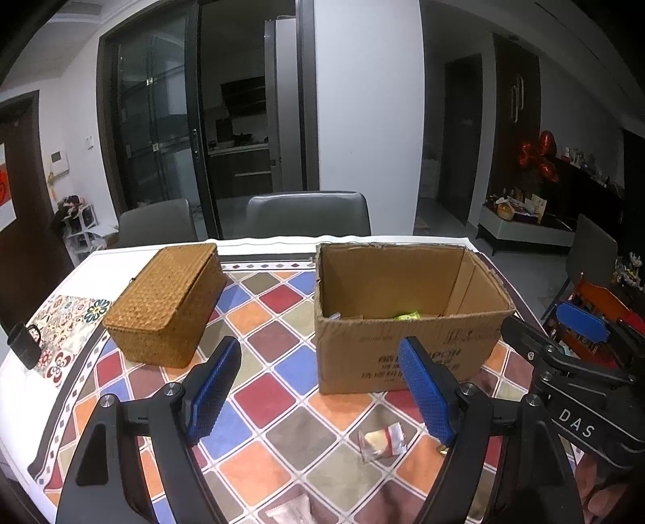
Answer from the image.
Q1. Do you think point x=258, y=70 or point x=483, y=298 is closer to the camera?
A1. point x=483, y=298

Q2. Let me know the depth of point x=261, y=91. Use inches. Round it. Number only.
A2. 102

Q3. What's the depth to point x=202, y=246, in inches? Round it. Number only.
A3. 19

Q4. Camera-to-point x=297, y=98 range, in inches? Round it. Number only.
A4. 45

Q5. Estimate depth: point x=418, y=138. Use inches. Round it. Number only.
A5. 46

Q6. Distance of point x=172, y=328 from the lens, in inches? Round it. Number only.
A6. 12

